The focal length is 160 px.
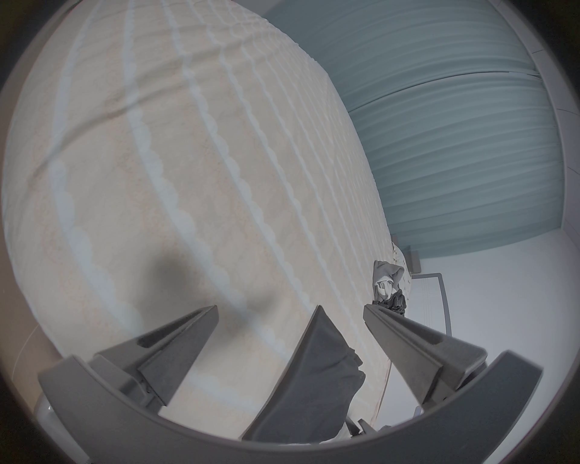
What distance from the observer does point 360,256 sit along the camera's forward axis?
44.6 cm

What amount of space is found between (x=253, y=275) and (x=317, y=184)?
0.220 m

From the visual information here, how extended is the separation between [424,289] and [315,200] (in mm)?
1554

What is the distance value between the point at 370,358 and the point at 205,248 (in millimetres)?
686

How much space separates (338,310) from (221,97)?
40.4 centimetres

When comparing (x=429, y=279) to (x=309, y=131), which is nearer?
(x=309, y=131)

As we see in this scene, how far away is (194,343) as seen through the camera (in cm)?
6.2

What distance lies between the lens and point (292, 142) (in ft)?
0.849

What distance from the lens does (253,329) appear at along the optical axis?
5.70 inches

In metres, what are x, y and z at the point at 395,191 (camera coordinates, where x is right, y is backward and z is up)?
(1.037, -1.312, 0.387)

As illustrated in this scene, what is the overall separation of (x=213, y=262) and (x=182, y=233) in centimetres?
3.5

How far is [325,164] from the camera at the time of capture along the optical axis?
355 millimetres

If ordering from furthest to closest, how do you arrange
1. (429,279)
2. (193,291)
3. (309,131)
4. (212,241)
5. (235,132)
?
(429,279) > (309,131) > (235,132) > (212,241) > (193,291)

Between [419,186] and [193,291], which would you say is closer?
[193,291]

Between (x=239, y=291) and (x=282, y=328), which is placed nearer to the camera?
(x=239, y=291)

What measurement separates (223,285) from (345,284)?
278mm

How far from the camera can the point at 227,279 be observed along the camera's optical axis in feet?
0.447

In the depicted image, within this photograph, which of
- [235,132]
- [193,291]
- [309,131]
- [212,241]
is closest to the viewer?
[193,291]

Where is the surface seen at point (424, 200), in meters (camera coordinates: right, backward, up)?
(1.293, -1.189, 0.304)

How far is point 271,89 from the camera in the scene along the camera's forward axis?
0.238 metres

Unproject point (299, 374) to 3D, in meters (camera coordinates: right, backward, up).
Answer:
(0.014, -0.165, -0.190)

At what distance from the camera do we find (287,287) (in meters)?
0.193

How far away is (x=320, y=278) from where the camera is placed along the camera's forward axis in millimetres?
255
